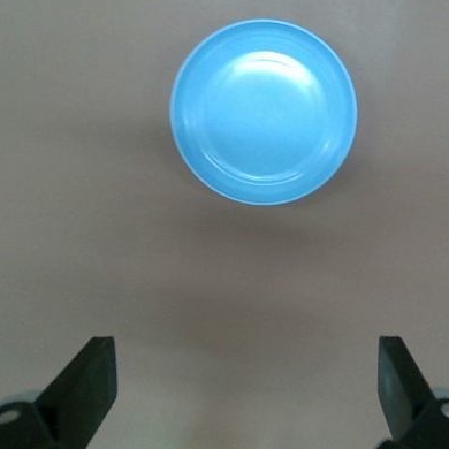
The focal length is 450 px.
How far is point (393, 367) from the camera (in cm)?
12.9
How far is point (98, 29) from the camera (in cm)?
47.5
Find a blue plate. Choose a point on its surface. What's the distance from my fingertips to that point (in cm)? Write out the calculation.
Where the fingertips would meet: at (248, 346), depth ≈ 16.4 cm
Blue plate: at (264, 104), depth ≈ 48.9 cm
Forward = object depth - fingertip depth = 48.9 - 16.4 = 32.5 cm
Right of the fingertips ≈ -0.3 cm
Down from the fingertips ≈ -14.3 cm
Total distance = sqrt(forward^2 + right^2 + down^2) = sqrt(32.5^2 + (-0.3)^2 + (-14.3)^2) = 35.5 cm
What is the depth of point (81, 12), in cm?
47.0
